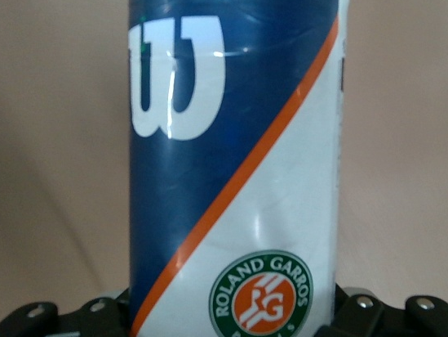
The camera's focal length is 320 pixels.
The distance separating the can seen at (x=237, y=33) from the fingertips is 12 cm.
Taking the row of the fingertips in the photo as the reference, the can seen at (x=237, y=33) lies above it.
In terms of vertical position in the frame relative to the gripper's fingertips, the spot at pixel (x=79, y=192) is further up.
